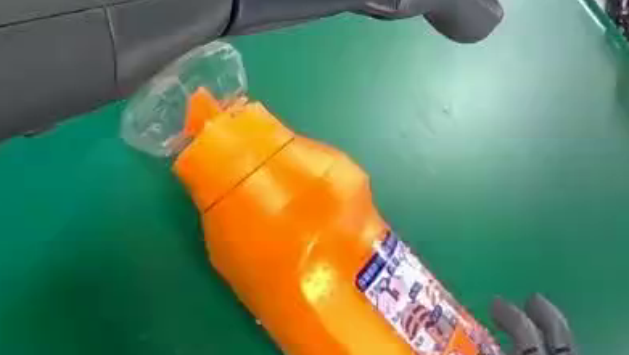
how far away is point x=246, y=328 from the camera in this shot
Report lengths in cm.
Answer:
32.0 centimeters
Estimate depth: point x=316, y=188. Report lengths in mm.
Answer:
288 millimeters
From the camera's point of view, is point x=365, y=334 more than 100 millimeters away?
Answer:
Yes
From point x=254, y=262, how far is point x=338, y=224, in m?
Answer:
0.038 meters
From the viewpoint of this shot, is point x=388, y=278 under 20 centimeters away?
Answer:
No
